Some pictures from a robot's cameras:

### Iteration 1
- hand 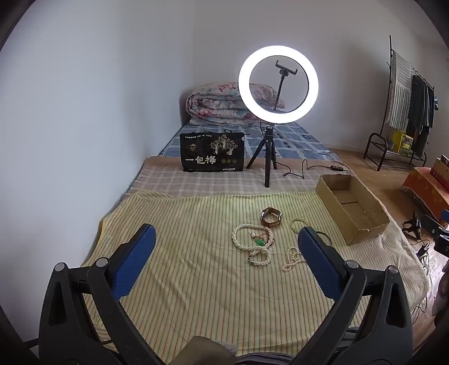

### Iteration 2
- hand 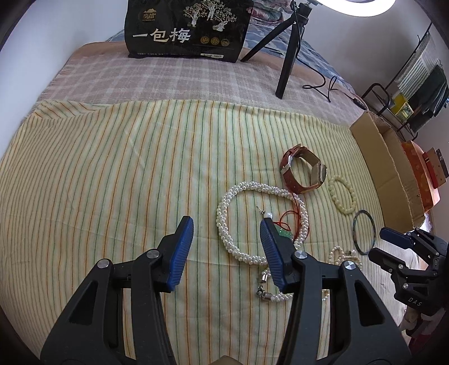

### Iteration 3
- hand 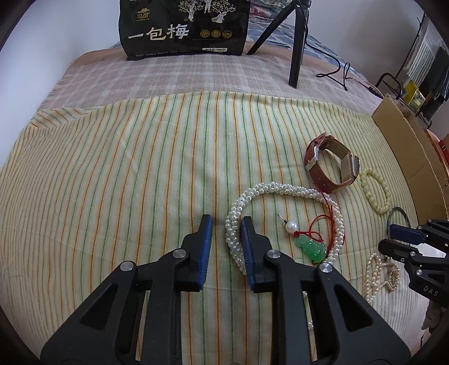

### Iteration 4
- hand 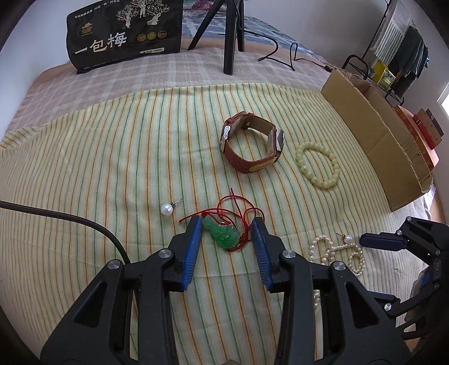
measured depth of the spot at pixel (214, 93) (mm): 198
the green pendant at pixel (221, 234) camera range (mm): 117
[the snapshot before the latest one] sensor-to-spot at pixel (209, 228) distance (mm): 103
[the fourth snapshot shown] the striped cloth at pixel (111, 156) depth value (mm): 131
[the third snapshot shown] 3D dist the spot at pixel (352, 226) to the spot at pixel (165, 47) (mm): 374
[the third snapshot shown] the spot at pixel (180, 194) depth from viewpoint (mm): 123
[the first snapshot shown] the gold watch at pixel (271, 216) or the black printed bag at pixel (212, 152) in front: gold watch
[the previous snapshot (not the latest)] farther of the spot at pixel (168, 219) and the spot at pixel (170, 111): spot at pixel (170, 111)
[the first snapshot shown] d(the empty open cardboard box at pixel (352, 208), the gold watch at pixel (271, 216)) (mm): 302
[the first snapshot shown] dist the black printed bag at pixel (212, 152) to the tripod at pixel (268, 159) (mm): 201
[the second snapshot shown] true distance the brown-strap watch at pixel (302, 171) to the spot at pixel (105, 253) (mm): 234
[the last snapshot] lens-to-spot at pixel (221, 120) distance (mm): 174
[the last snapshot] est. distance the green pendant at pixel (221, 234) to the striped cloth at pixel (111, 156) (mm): 116
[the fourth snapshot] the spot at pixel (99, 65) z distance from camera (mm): 213
